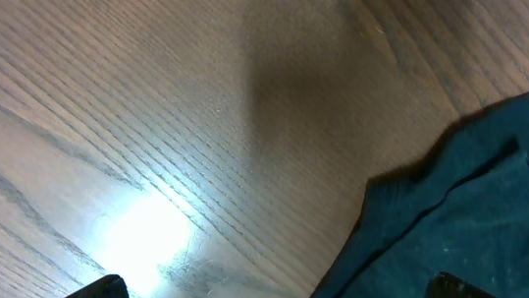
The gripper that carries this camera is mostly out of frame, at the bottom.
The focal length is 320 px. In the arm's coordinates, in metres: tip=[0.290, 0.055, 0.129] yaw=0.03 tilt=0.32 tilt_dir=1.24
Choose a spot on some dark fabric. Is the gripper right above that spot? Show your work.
Dark fabric: pixel (484, 221)
Where the gripper would land: (254, 192)
Error right in the picture ≈ 0.184 m
Error up in the picture ≈ -0.026 m
Picture right, in the arm's axes = (cos(yaw), sin(yaw)) = (cos(0.03), sin(0.03)) = (1.000, 0.030)
Picture up, in the arm's axes = (-sin(yaw), cos(yaw)) = (-0.030, 1.000)
Move = error right * picture right + error up * picture up = 0.184 * (1.000, 0.030) + (-0.026) * (-0.030, 1.000) = (0.185, -0.020) m
Target = tip + move = (0.290, 0.055) + (0.185, -0.020) = (0.475, 0.035) m
Distance to move = sqrt(0.185^2 + (-0.020)^2) = 0.186 m
Lined up (within 0.02 m)? 0.186 >= 0.02, so no
